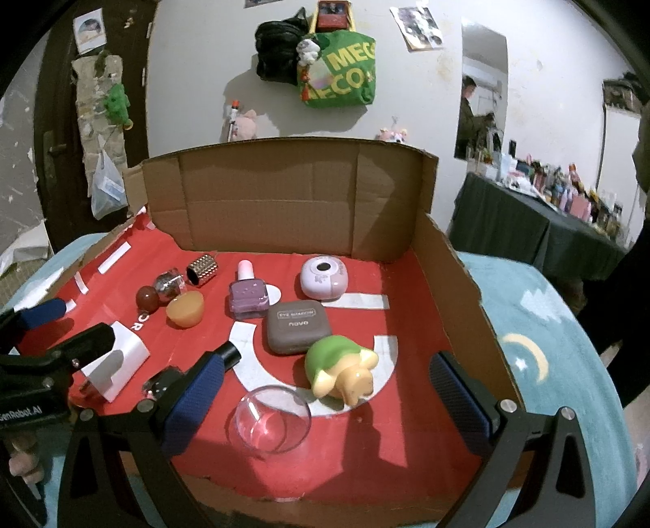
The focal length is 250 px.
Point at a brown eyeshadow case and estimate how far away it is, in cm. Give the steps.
Position in the image: (296, 323)
Edges: (266, 330), (329, 324)
Apparent size = sqrt((329 - 266)^2 + (330 - 324)^2) = 63 px
Physical size: about 4.7 cm
Distance from the camera = focal length * physical size / apparent size = 250 * 4.7 / 63 = 18.7 cm
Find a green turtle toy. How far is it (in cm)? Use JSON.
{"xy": [337, 365], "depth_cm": 13.7}
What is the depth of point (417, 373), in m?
0.16
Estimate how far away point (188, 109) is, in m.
0.96
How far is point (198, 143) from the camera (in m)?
1.08
